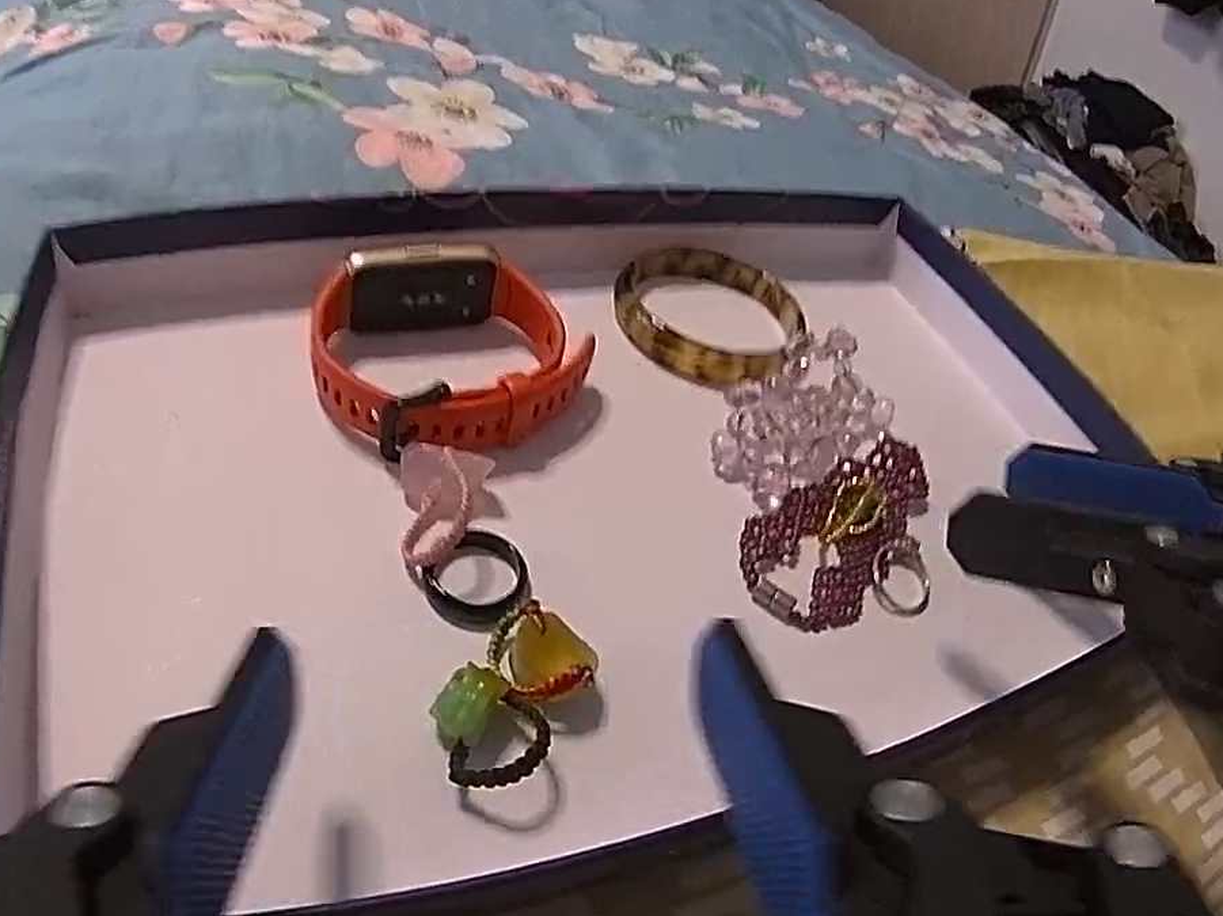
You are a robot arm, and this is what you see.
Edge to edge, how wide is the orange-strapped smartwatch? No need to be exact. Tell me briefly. I'd put it at 68 mm.
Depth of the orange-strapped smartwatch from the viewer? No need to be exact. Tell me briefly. About 226 mm from the camera.
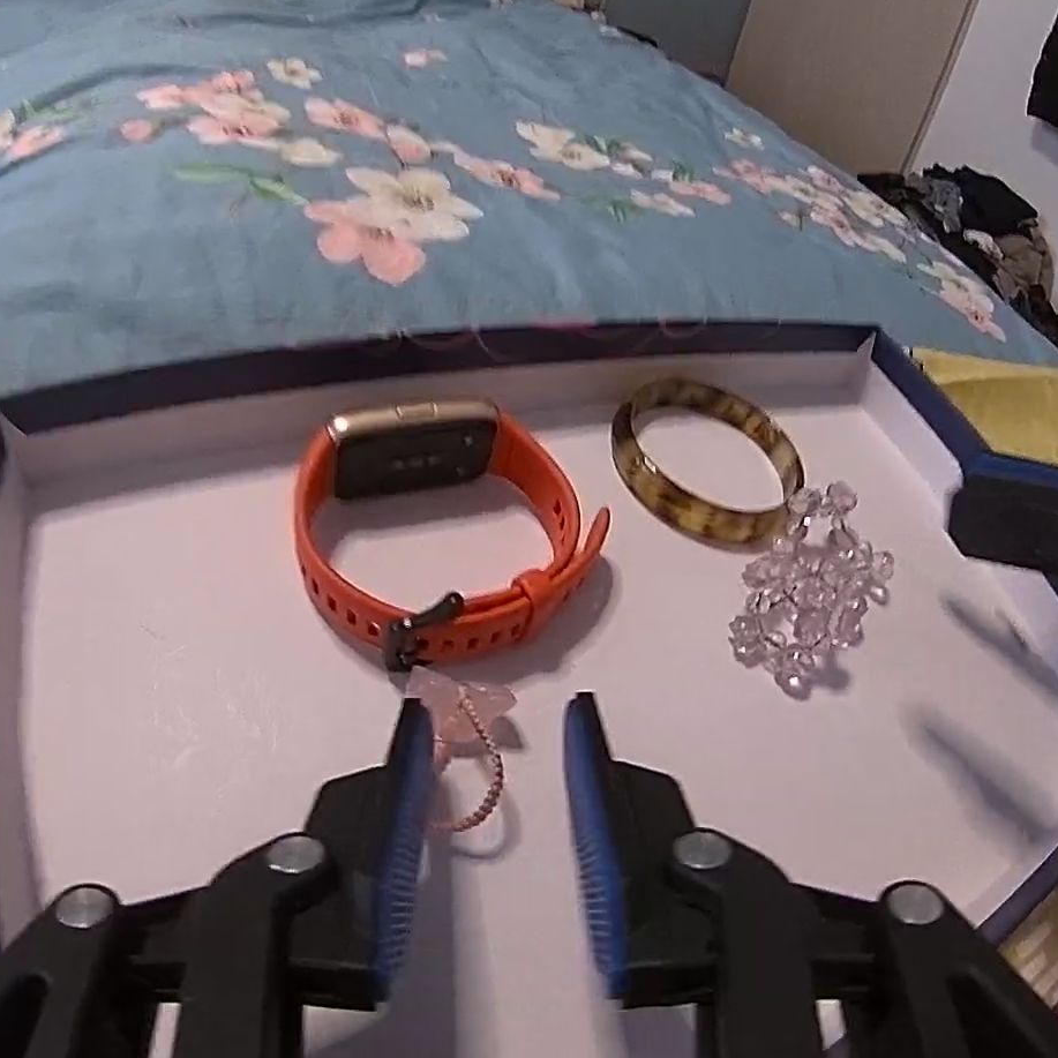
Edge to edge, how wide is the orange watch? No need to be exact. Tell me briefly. I'd put it at 67 mm.
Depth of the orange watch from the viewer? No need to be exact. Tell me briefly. About 170 mm from the camera.
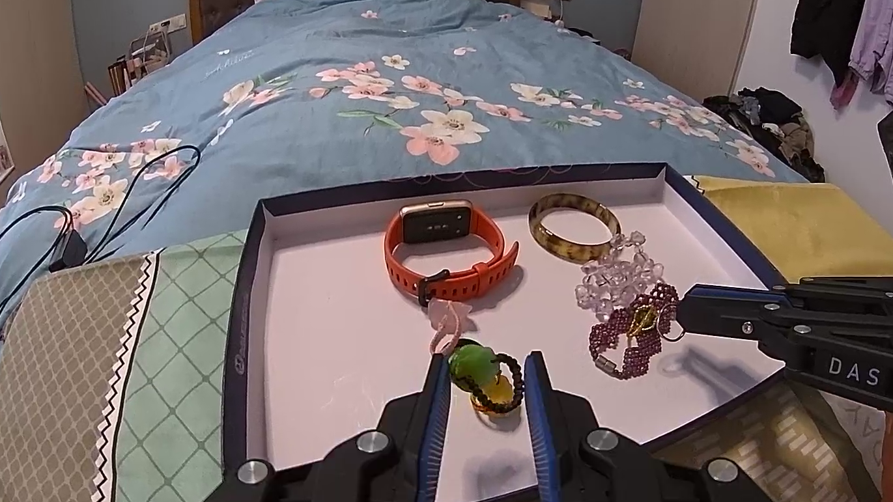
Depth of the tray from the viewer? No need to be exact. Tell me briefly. About 183 mm from the camera.
